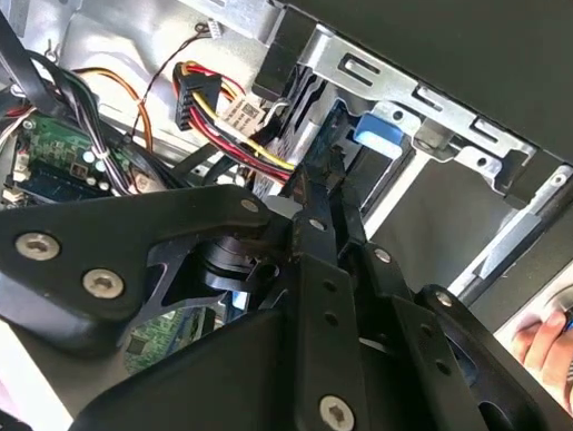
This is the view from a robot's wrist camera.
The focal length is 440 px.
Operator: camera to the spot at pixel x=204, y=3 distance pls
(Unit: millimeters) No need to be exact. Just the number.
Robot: 119
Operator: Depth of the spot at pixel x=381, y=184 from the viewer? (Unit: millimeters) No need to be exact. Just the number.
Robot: 167
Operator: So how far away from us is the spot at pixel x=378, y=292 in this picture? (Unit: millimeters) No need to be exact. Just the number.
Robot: 109
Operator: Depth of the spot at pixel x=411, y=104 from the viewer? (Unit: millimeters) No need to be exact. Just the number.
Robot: 134
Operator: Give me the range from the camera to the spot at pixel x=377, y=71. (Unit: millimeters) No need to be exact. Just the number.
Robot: 128
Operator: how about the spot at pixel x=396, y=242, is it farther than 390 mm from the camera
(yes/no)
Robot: no
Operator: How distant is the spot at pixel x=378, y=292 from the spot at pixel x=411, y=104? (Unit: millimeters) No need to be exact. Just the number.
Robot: 60
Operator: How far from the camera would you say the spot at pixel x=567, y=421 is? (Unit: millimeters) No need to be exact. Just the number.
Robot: 89
